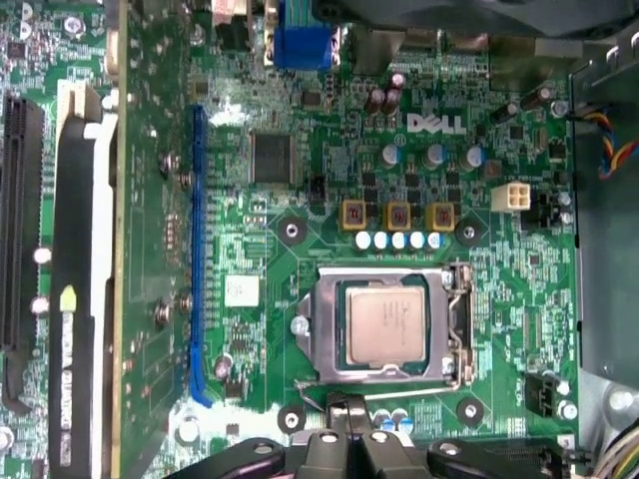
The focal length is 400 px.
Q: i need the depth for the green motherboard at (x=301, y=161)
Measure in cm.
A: Roughly 16.1 centimetres.
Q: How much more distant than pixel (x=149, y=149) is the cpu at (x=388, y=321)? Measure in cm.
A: Roughly 5.9 centimetres.
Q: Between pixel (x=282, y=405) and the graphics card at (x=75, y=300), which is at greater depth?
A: Pixel (x=282, y=405).
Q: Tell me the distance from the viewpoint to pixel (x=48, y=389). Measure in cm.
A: Roughly 8.2 centimetres.
